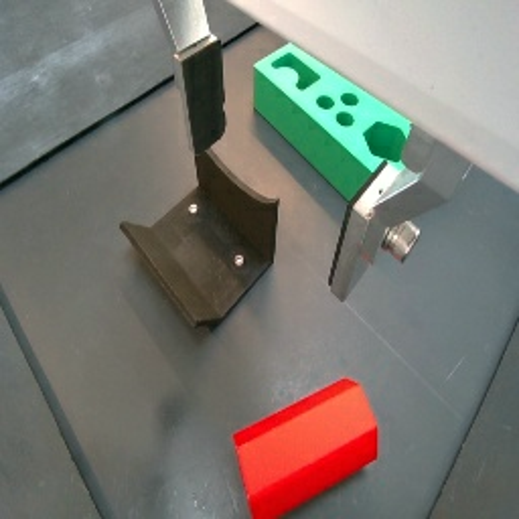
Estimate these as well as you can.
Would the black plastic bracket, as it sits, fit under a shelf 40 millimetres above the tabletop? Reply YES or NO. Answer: NO
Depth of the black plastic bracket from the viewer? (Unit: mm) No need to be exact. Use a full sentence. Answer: The black plastic bracket is at a depth of 346 millimetres.
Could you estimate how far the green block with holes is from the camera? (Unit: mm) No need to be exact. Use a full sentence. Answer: The depth at the green block with holes is 363 millimetres.
